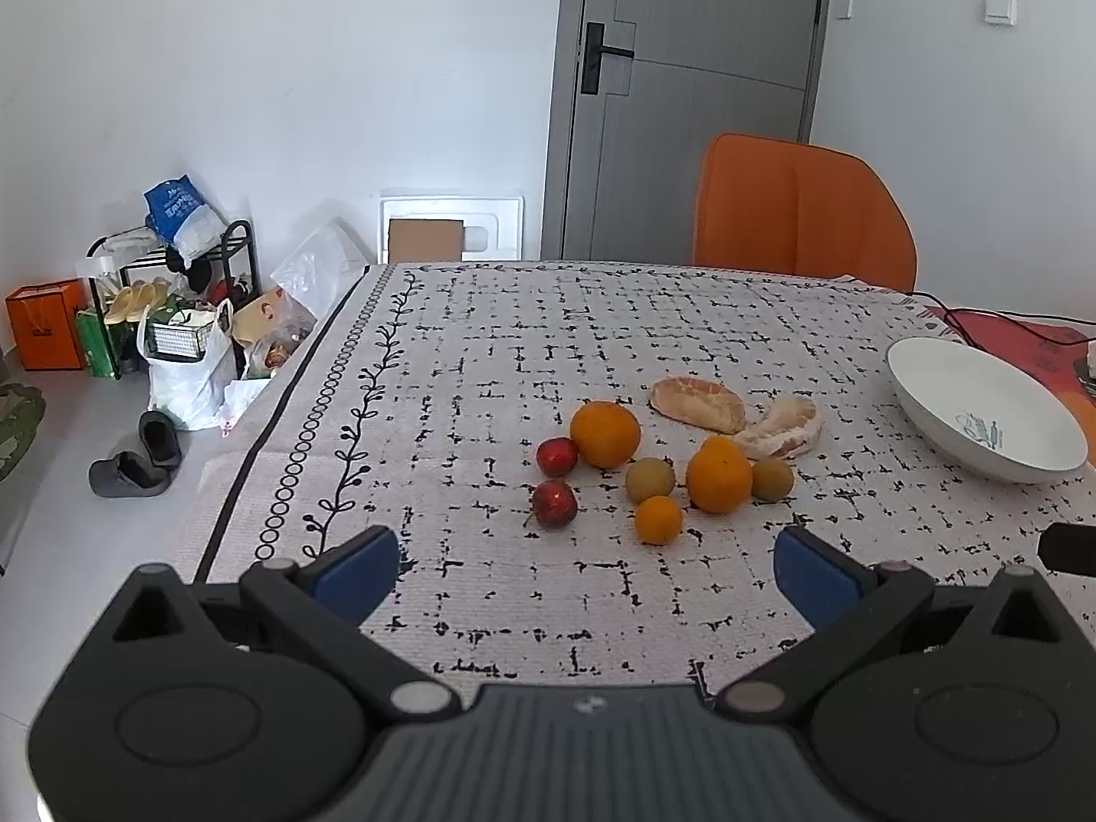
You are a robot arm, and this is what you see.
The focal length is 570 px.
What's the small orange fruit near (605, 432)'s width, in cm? approximately 3.7 cm
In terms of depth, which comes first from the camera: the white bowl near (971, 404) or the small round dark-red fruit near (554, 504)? the small round dark-red fruit
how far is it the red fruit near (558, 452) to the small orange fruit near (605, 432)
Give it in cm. approximately 2.9 cm
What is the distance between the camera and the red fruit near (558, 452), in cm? approximately 32.0 cm
